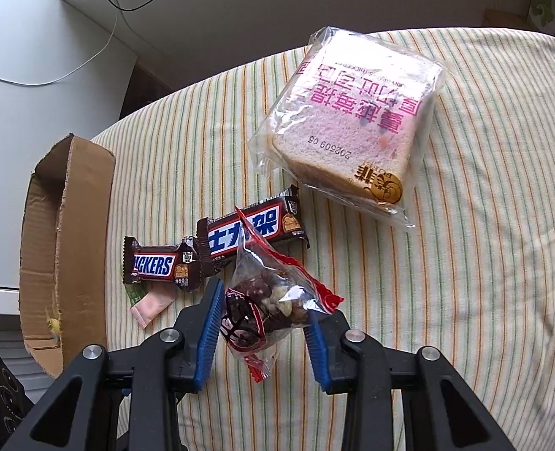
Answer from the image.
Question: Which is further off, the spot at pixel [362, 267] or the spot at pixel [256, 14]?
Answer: The spot at pixel [256, 14]

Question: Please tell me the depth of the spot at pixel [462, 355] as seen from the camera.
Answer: 0.112 metres

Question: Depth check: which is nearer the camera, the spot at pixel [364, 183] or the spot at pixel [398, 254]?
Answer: The spot at pixel [364, 183]

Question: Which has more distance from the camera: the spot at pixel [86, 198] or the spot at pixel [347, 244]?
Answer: The spot at pixel [86, 198]

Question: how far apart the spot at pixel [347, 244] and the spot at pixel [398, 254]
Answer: 0.032 metres

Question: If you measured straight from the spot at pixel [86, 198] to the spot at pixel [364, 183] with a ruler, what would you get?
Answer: 0.244 metres

